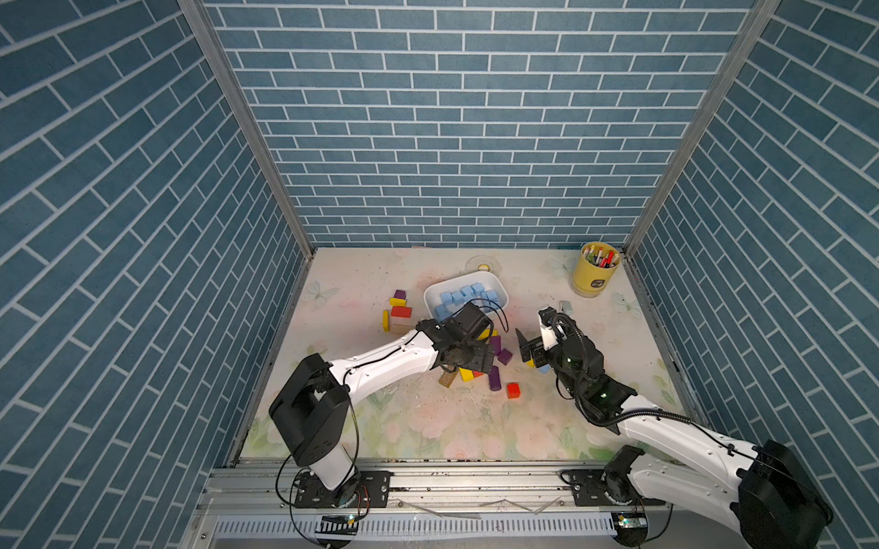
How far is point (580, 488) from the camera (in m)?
0.748
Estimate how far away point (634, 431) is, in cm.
56.1
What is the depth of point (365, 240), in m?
1.243
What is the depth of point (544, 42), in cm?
76.7
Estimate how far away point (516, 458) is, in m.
0.812
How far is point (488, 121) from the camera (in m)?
0.905
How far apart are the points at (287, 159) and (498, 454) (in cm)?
99.3
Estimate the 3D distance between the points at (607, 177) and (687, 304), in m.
0.443
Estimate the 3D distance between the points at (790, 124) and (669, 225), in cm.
40.4
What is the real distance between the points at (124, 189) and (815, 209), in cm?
122.6
